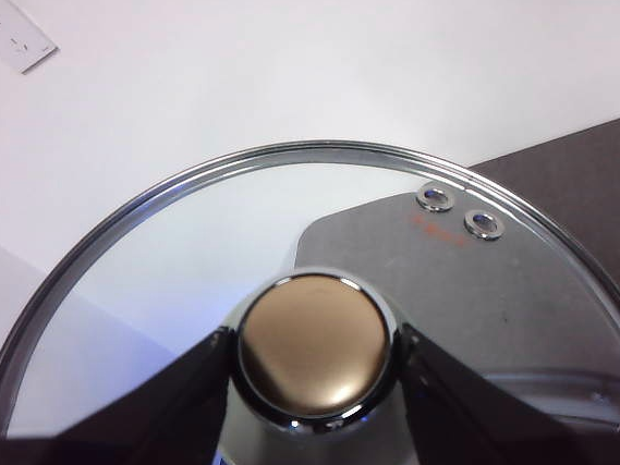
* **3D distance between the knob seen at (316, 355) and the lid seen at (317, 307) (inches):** 0.5
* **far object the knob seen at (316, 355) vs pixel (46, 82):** pixel (46, 82)
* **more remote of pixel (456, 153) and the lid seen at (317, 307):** pixel (456, 153)
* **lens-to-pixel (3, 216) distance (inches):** 34.8
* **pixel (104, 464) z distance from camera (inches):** 2.7
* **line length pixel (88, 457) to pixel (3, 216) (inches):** 38.1
